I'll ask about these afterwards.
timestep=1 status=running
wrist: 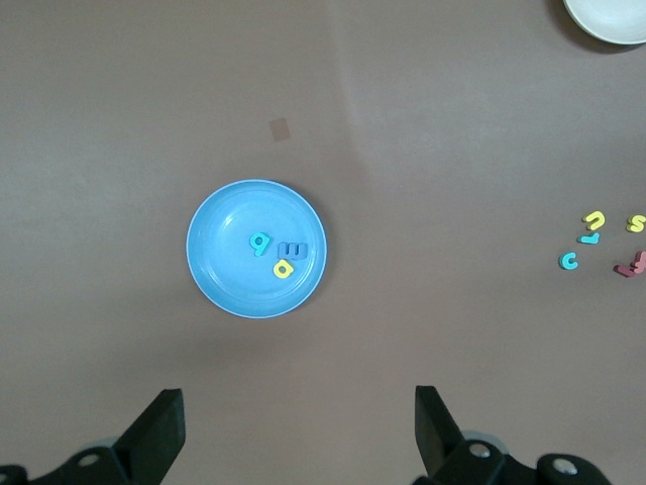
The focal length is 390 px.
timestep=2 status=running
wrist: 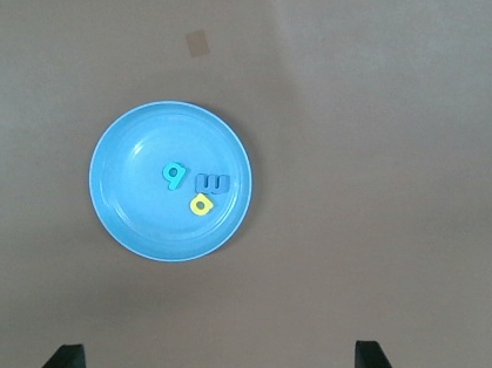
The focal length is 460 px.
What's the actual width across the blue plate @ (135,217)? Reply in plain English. Best guess: 198 mm.
